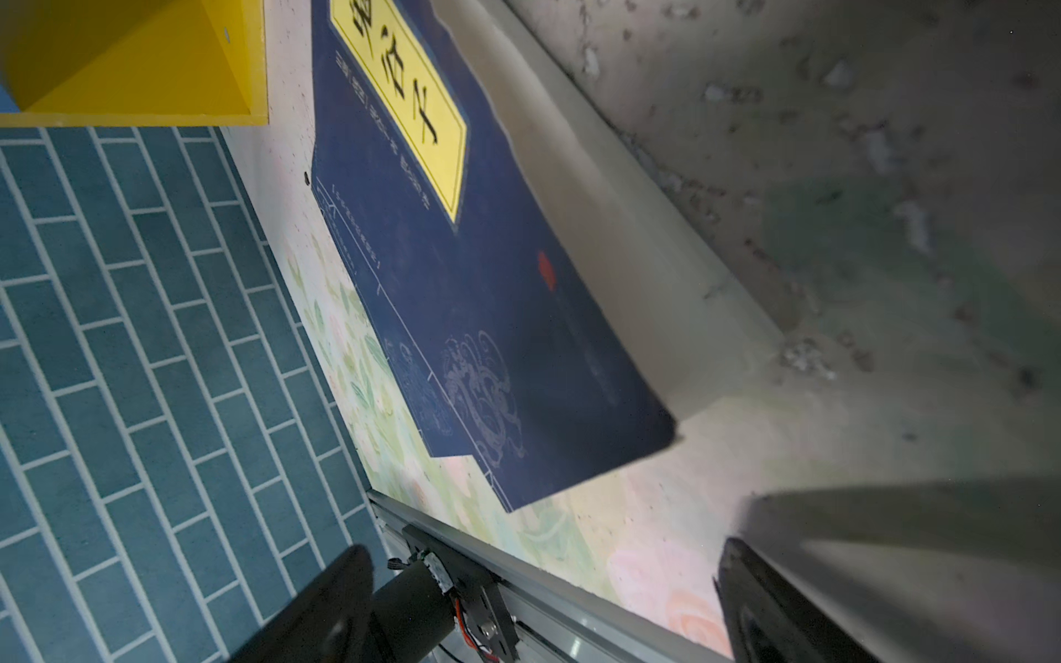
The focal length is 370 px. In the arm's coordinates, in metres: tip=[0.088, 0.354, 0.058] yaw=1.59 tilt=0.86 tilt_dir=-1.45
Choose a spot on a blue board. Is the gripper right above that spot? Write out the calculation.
Blue board: pixel (488, 390)
Spot straight below the gripper: (641, 464)
Error right in the picture ≈ -0.052 m
Error up in the picture ≈ 0.009 m
Picture right, in the arm's axes = (cos(yaw), sin(yaw)) = (cos(1.59), sin(1.59)) = (-0.019, 1.000)
Picture up, in the arm's axes = (-sin(yaw), cos(yaw)) = (-1.000, -0.019)
Move = error right × picture right + error up × picture up = -0.052 × (-0.019, 1.000) + 0.009 × (-1.000, -0.019) = (-0.008, -0.052) m
Goal = tip + move = (0.088, 0.354) + (-0.008, -0.052) = (0.080, 0.302) m
Distance to move = √((-0.008)² + (-0.052)²) = 0.053 m
Lined up (within 0.02 m)? 0.053 ≥ 0.02, so no
